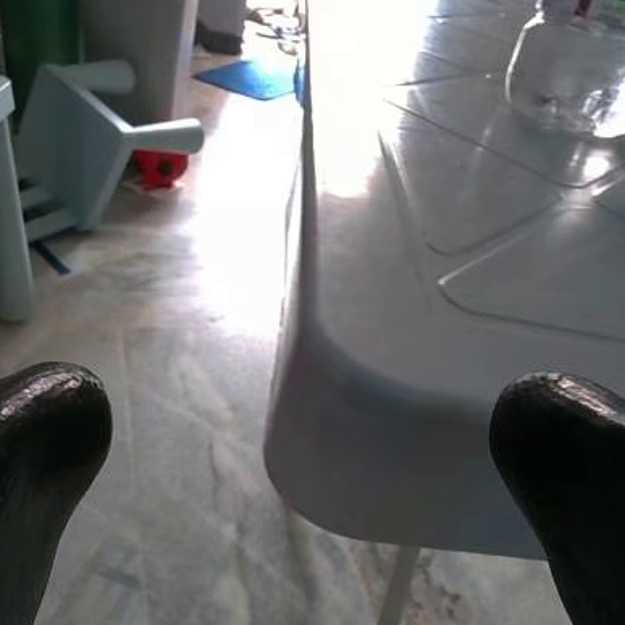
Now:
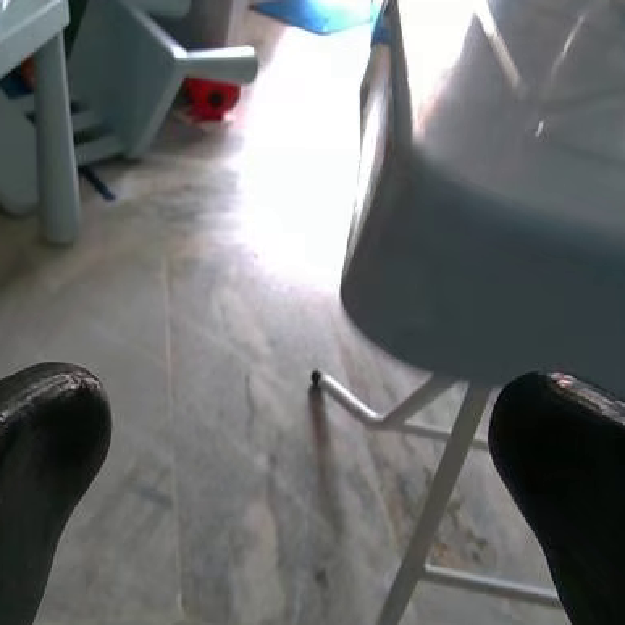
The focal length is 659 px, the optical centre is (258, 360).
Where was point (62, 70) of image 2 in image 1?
[8, 152]
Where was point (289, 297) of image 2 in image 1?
[248, 361]
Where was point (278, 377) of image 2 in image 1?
[242, 442]
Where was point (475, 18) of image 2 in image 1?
[381, 144]
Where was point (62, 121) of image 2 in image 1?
[10, 201]
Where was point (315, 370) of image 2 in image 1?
hidden
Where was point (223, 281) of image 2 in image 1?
[181, 348]
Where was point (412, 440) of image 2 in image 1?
hidden
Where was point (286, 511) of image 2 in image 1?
[257, 581]
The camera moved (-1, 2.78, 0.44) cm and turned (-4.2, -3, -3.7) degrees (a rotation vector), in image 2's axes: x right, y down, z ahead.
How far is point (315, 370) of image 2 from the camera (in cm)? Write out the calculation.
Same point in image 1: hidden, so can't triangulate
Depth ≈ 109.0 cm
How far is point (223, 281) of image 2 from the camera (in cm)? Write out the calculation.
Same point in image 1: (181, 348)
Lens distortion: small
Corrected for the turn = (181, 348) rotated by (4.2, 3, 3.7) degrees = (218, 296)
Disparity in y = 296 − 281 = 15 px
Pixels from centre = 296 − 360 = -64 px
Depth = (focal length × move down − pixels from centre × move ahead) / disparity = (659 × 2.78 − (-64) × 0.44) / 15 = (1832.02 − (-28.16)) / 15 = 1860.18 / 15 = 124.0 cm
